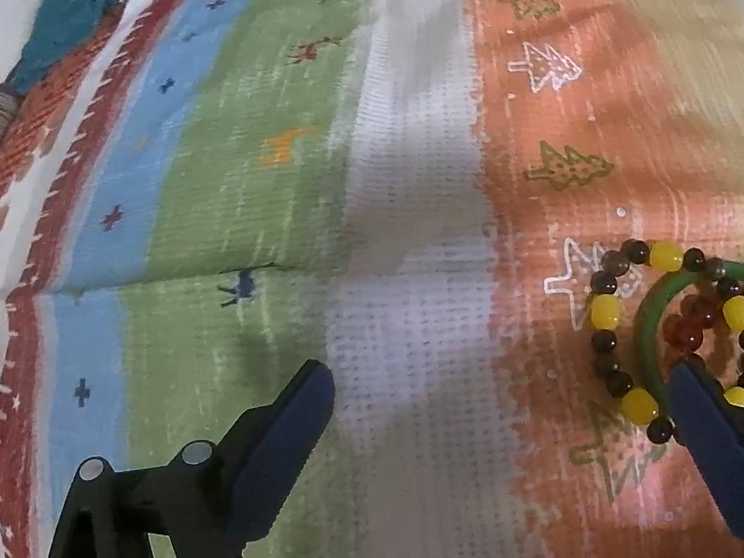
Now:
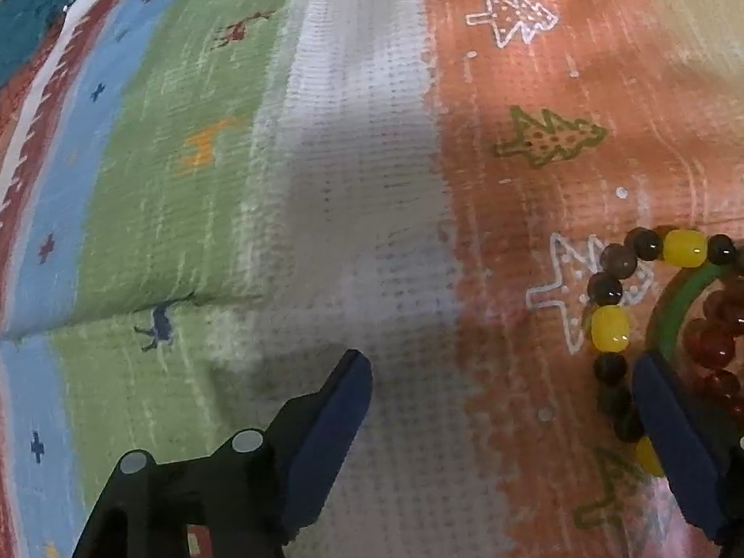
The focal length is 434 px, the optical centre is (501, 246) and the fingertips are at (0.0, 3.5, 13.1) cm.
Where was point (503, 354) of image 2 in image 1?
[524, 326]
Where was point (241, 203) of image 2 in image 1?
[319, 197]
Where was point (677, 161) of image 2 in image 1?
[666, 192]
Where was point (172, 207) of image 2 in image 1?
[252, 194]
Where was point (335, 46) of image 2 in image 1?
[397, 76]
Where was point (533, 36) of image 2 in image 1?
[561, 84]
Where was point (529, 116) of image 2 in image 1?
[553, 150]
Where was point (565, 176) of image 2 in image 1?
[579, 197]
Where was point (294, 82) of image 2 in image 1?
[363, 104]
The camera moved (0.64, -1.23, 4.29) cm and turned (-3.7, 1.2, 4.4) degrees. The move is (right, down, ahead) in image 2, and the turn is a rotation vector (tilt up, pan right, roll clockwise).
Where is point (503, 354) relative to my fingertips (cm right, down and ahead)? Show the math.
In image 1: (524, 326)
Lens distortion: small
With the camera's turn undone = (524, 326) rotated by (3.7, -1.2, -4.4) degrees = (520, 296)
Parallax in y = 296 - 354 = -58 px
Pixels from centre = 296 - 246 = 50 px
Depth = (focal length · move down - pixels from centre · move ahead) / parallax = (434 · (-1.23) - 50 · 4.29) / (-58) = (-533.82 - 214.5) / (-58) = -748.32 / (-58) = 12.9 cm
Right of the camera = (x - centre x) · depth / focal length = (503 - 501) · 12.9 / 434 = 0.1 cm
Down from the camera = (y - centre y) · depth / focal length = (354 - 246) · 12.9 / 434 = 3.2 cm
From the fingertips = (right, down, depth) - fingertips = (0.1, 3.2, 12.9) - (0.0, 3.5, 13.1) = (0.1, -0.3, -0.2) cm
Would the fingertips close on that exact spot? yes
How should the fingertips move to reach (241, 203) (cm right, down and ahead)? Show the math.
In image 1: (319, 197)
Lens distortion: too large to triangulate
Estimated depth ≈ 13.9 cm
Right of the camera ≈ -9.6 cm
Down from the camera ≈ -1.6 cm
From the fingertips = (right, down, depth) - fingertips = (-9.6, -1.6, 13.9) - (0.0, 3.5, 13.1) = (-9.6, -5.1, 0.8) cm
Would the fingertips close on that exact spot? no
